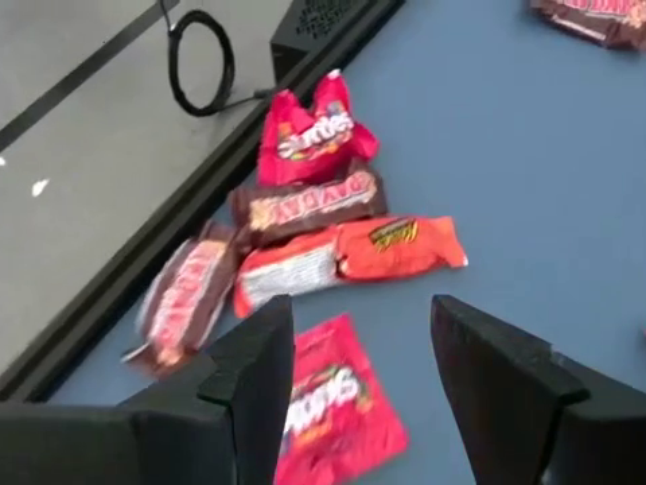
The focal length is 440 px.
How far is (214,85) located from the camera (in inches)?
51.42

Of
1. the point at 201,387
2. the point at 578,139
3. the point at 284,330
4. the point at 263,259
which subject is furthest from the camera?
the point at 578,139

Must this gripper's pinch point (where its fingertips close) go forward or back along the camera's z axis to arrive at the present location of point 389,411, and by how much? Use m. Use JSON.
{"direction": "forward", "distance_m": 0.112}

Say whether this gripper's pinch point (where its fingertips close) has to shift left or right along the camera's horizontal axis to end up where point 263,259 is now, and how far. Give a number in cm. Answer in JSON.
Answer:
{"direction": "left", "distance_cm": 4.4}

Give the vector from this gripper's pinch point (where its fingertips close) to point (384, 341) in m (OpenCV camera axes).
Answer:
(0.023, 0.034, 0.130)

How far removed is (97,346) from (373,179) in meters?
0.182

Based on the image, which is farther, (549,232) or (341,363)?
(549,232)

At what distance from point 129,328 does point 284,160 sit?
0.432 ft

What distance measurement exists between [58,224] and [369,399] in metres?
1.221

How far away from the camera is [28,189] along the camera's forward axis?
123.0 centimetres

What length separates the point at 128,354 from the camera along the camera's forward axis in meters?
0.231

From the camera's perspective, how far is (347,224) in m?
0.249

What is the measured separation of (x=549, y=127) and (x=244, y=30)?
1349 mm

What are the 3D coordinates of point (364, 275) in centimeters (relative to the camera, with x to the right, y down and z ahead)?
(2.2, 1.8, 24.0)

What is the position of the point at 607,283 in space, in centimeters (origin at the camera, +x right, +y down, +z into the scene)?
(16.7, 2.4, 25.3)

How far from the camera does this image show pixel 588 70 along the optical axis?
321 mm

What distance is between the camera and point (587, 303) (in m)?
0.248

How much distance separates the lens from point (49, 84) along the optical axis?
4.562 ft

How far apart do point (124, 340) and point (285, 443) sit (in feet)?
0.352

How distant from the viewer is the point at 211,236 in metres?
0.252

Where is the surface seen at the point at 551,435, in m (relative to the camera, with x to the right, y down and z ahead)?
(0.031, 0.026, 0.059)

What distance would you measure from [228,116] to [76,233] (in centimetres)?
54.1

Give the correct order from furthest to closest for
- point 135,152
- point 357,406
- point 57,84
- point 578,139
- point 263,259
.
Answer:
1. point 57,84
2. point 135,152
3. point 578,139
4. point 263,259
5. point 357,406

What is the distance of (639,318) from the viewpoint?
244mm

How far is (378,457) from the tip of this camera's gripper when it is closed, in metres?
0.133

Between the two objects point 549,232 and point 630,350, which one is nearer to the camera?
point 630,350
